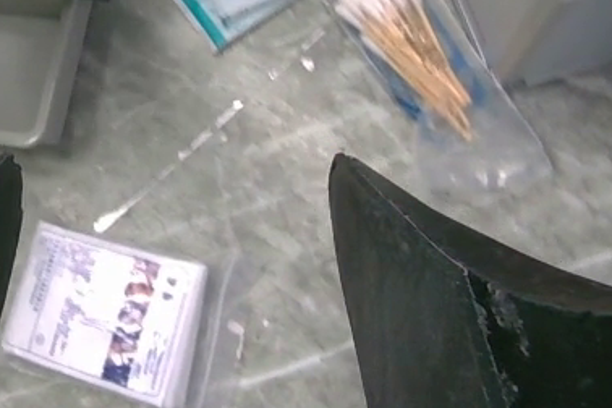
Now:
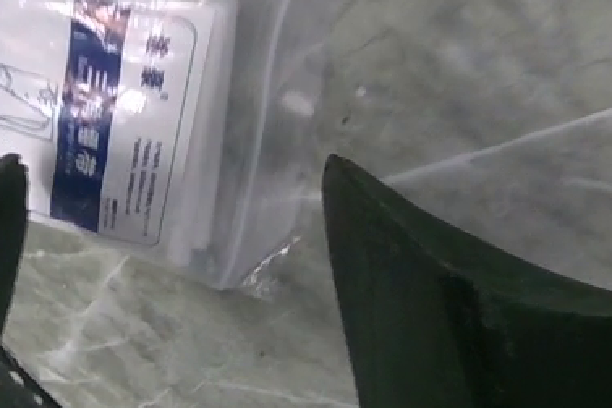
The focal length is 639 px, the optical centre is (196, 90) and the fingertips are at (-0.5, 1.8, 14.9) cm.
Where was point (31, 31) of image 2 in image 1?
[110, 273]
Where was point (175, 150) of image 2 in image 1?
[173, 338]
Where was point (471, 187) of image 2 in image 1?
[322, 375]
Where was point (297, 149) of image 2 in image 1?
[233, 354]
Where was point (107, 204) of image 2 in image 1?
[135, 367]
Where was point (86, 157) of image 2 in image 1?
[127, 340]
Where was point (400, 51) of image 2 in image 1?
[283, 300]
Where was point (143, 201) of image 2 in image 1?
[154, 366]
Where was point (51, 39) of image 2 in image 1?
[119, 278]
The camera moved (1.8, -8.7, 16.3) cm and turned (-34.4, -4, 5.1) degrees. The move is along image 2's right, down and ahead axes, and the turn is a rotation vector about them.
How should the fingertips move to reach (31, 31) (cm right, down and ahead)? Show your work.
Same point in image 1: (110, 273)
Lens distortion: small
Without the rotation = (110, 273) rotated by (34.4, 4, -5.1) degrees = (155, -117)
Disparity in y = -117 − 31 = -148 px
Pixels from centre = -117 − 90 = -207 px
Depth = (focal length × move down − pixels from centre × move ahead) ÷ disparity = (639 × (-8.7) − (-207) × 16.3) ÷ (-148) = (-5559.3 − (-3374.1)) ÷ (-148) = -2185.2 ÷ (-148) = 14.8 cm
Right of the camera = (x − centre x) × depth ÷ focal length = (31 − 196) × 14.8 ÷ 639 = -3.8 cm
Down from the camera = (y − centre y) × depth ÷ focal length = (31 − 90) × 14.8 ÷ 639 = -1.4 cm
Offset = (right, down, depth) − fingertips = (-3.8, -1.4, 14.8) − (-0.5, 1.8, 14.9) = (-3.3, -3.2, -0.1) cm
Would closing now pinch that exact spot? no
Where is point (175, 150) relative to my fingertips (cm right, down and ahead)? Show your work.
Same point in image 1: (173, 338)
Lens distortion: small
Without the rotation = (173, 338) rotated by (34.4, 4, -5.1) degrees = (223, -60)
Disparity in y = -60 − 150 = -210 px
Pixels from centre = -60 − 90 = -150 px
Depth = (focal length × move down − pixels from centre × move ahead) ÷ disparity = (639 × (-8.7) − (-150) × 16.3) ÷ (-210) = (-5559.3 − (-2445)) ÷ (-210) = -3114.3 ÷ (-210) = 14.8 cm
Right of the camera = (x − centre x) × depth ÷ focal length = (175 − 196) × 14.8 ÷ 639 = -0.5 cm
Down from the camera = (y − centre y) × depth ÷ focal length = (150 − 90) × 14.8 ÷ 639 = 1.4 cm
Offset = (right, down, depth) − fingertips = (-0.5, 1.4, 14.8) − (-0.5, 1.8, 14.9) = (0.0, -0.4, -0.1) cm
Would closing now pinch that exact spot? yes
